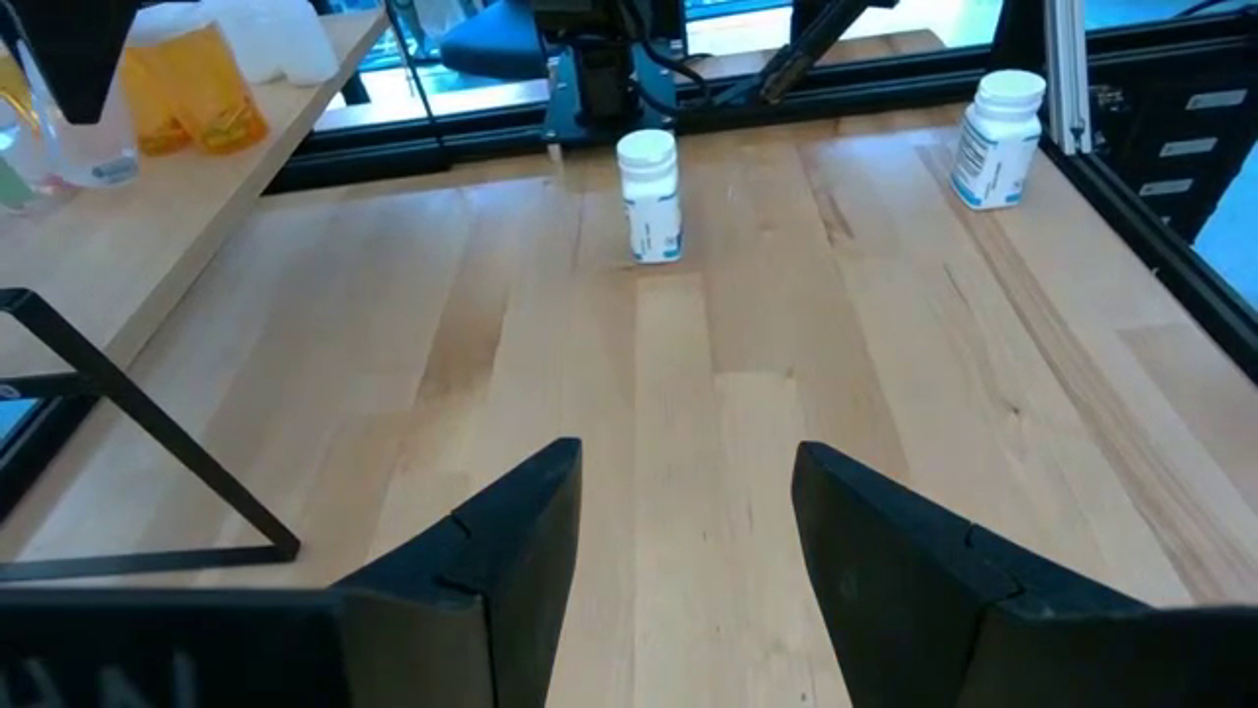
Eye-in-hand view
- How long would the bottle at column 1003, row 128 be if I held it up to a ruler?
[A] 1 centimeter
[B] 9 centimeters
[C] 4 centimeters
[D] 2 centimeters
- B
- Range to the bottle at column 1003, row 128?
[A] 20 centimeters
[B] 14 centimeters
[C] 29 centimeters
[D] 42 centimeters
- D
